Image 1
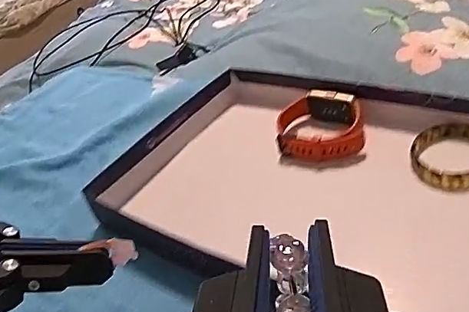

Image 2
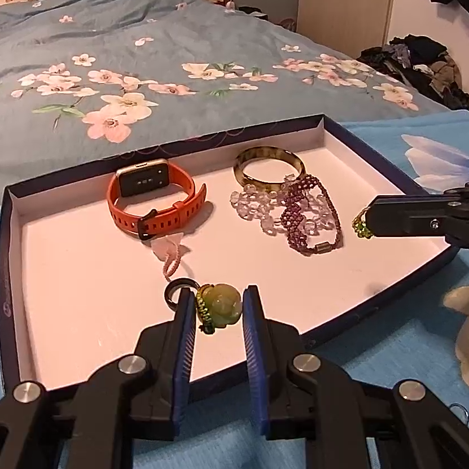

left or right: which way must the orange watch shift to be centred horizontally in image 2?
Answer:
right
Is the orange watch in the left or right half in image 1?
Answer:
right
